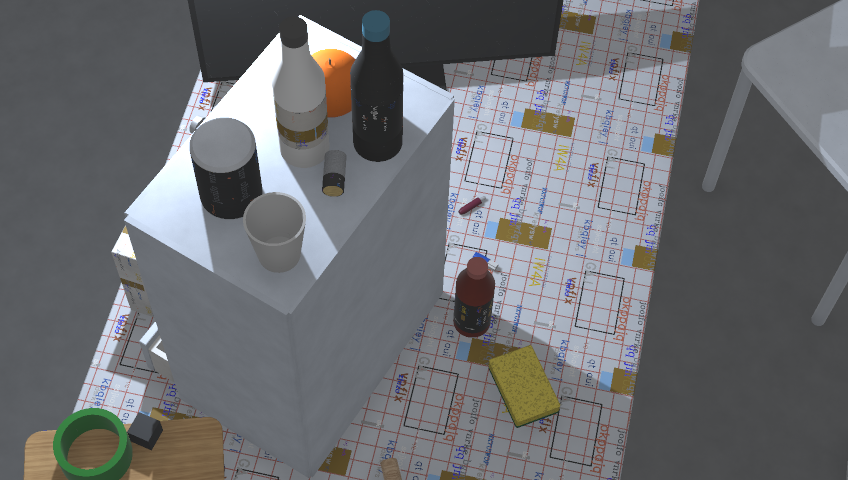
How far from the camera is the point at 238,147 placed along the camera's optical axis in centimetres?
163.5

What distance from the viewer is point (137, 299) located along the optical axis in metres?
2.187

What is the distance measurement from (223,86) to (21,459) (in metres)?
0.923

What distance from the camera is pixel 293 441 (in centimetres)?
200.6

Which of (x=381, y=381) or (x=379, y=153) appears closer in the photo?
(x=379, y=153)

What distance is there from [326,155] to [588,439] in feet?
2.174

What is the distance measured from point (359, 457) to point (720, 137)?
4.158 ft

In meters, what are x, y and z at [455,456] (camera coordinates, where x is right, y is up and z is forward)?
(0.046, -0.313, 2.121)

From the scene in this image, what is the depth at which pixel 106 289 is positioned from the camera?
305.4 centimetres

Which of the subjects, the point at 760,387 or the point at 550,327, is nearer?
the point at 550,327

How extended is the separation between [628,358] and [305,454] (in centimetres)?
51.9

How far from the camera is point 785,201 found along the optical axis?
10.470 feet

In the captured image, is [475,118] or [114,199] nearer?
[475,118]

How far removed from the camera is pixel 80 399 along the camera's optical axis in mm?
2155

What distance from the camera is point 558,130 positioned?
7.902 feet

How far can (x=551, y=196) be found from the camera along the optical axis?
7.692 ft

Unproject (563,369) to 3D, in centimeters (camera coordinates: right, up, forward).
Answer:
(20.9, -19.4, 219.3)
